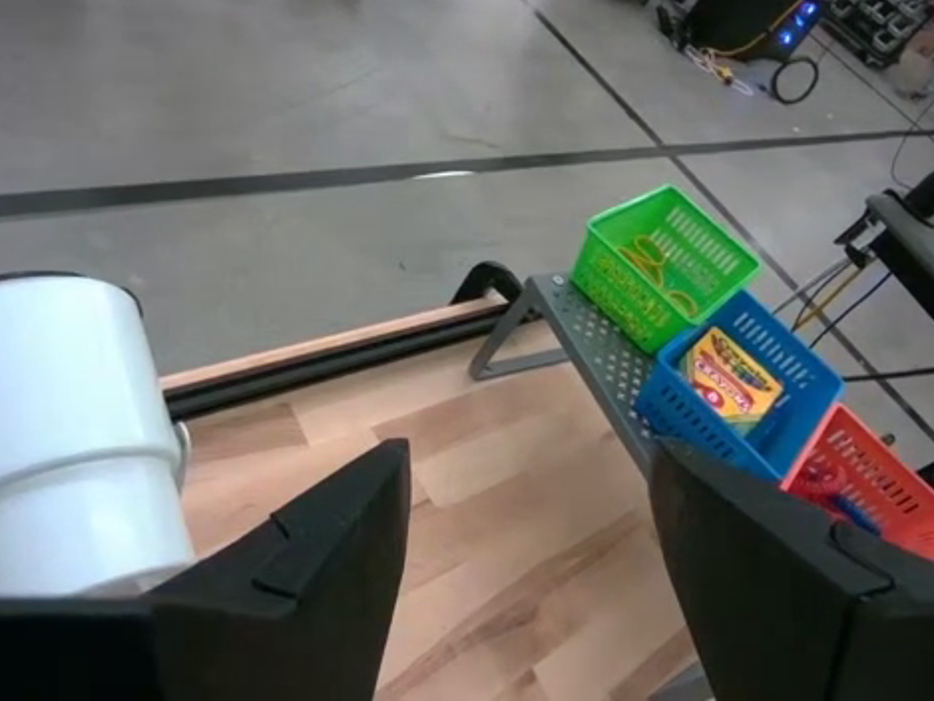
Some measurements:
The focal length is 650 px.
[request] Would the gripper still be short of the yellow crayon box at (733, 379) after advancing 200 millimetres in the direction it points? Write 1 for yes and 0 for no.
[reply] 1
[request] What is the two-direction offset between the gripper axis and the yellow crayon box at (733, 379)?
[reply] 180 millimetres to the right, 130 millimetres down
